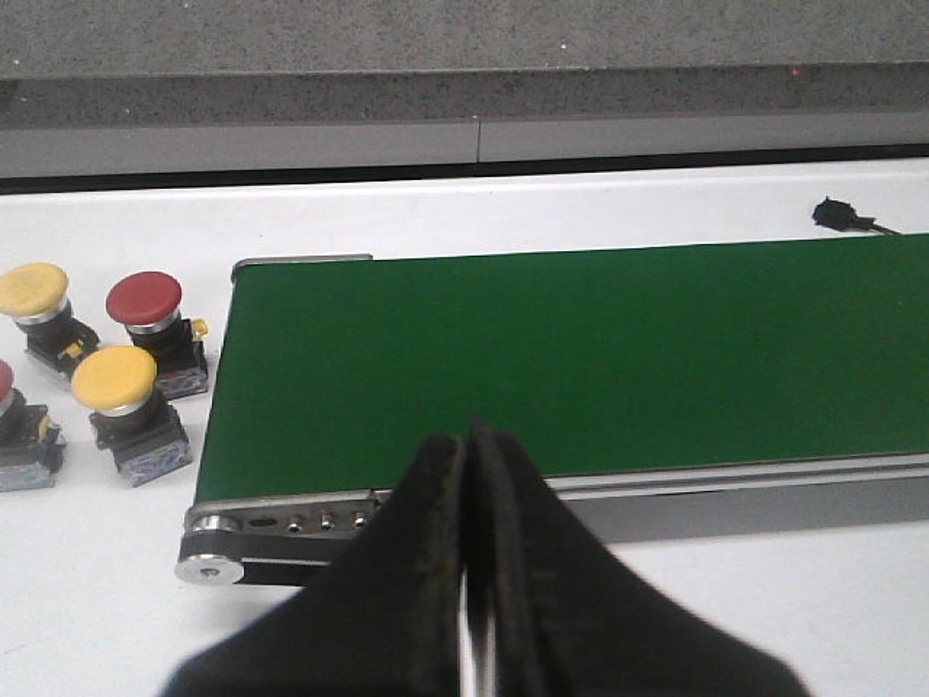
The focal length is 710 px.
To slide the yellow button seen at [113, 378] to the horizontal centre of the photo, which way should it move, left or right?
1: right
2: left
1

On a centred gripper, which side is a bumper pad against the red button seen at [142, 298] least needed, right or left?
1: right
2: left
1

